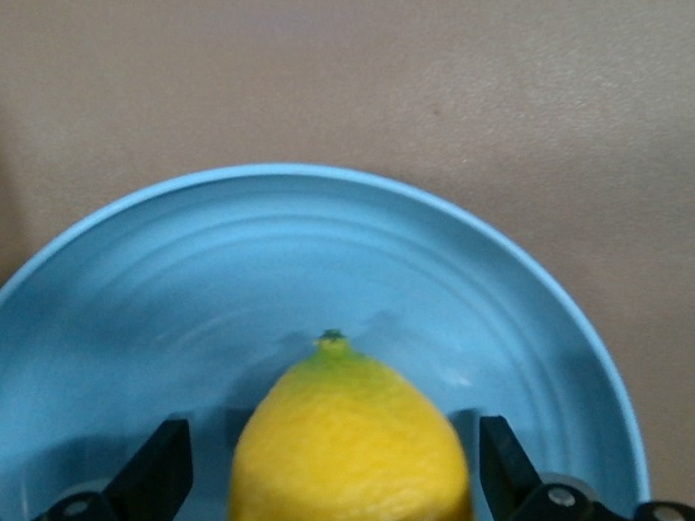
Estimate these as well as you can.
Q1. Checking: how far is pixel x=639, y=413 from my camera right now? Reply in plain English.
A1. Depth: 15.6cm.

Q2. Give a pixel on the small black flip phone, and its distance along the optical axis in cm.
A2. I can't answer that: there isn't a small black flip phone in the photo.

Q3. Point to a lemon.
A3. x=351, y=456

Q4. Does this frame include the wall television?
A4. no

